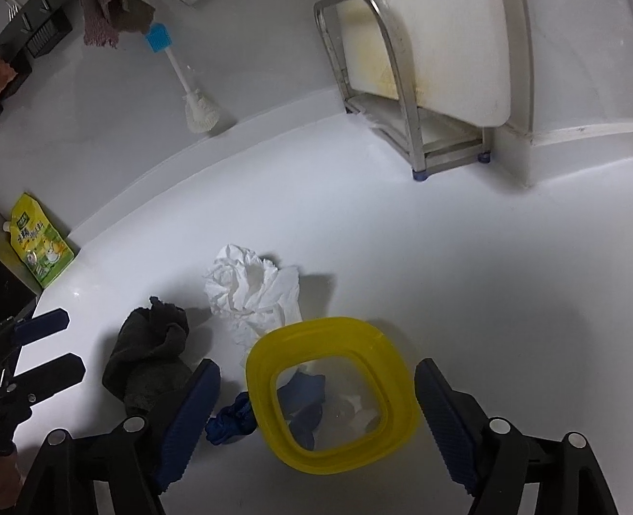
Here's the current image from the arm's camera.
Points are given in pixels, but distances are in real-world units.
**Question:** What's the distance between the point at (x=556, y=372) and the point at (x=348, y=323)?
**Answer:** 11.6 centimeters

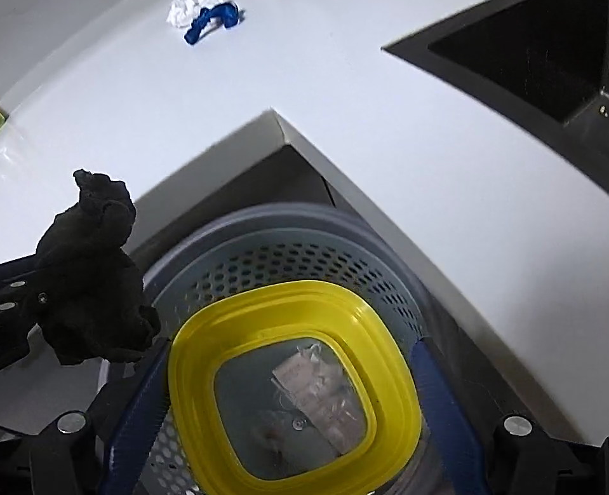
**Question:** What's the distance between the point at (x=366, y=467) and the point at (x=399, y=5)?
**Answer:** 35.6 centimeters

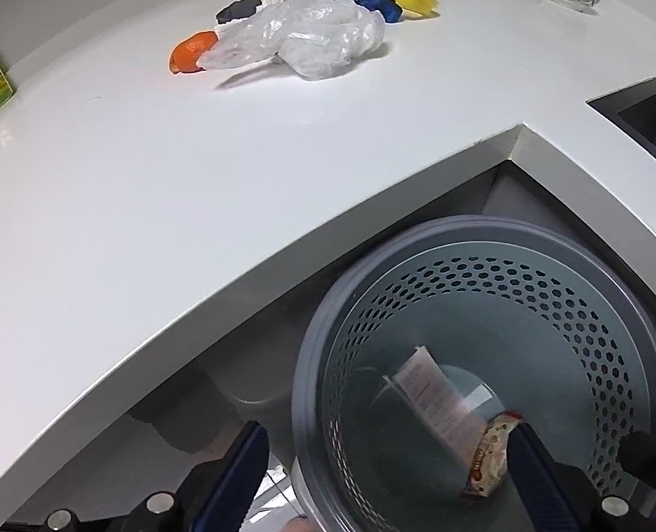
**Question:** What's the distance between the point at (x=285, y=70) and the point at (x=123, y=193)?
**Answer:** 15.2 centimeters

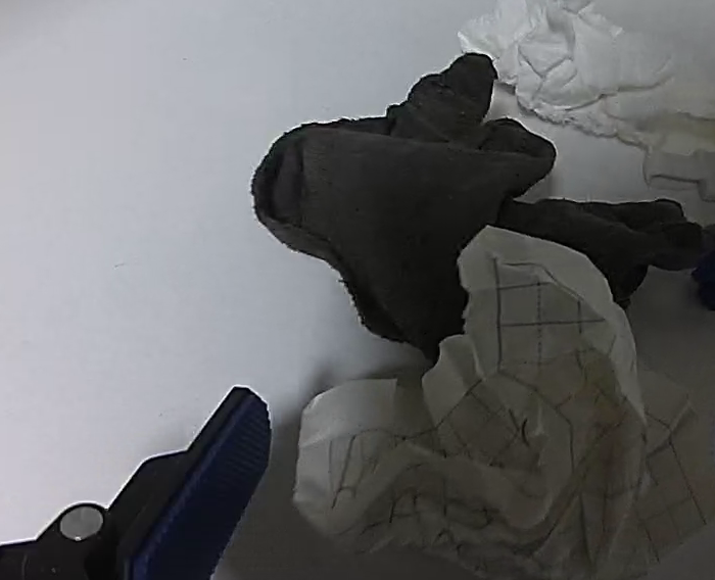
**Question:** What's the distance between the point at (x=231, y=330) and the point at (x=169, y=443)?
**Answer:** 3.6 centimeters

